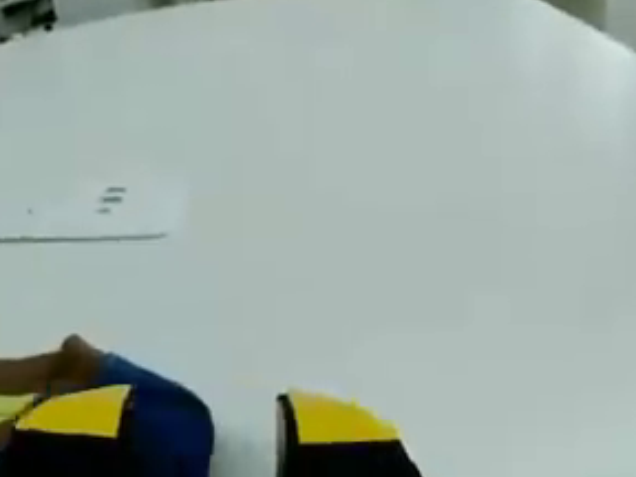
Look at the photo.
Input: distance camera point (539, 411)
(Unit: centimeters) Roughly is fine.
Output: About 14 cm
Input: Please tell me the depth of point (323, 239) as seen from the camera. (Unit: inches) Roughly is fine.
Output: About 8 in
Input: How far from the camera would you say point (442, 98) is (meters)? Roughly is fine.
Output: About 0.33 m
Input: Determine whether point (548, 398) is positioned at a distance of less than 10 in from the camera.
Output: Yes
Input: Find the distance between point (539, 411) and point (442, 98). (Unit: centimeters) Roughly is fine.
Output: About 25 cm
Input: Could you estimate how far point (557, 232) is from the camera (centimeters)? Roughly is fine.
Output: About 21 cm
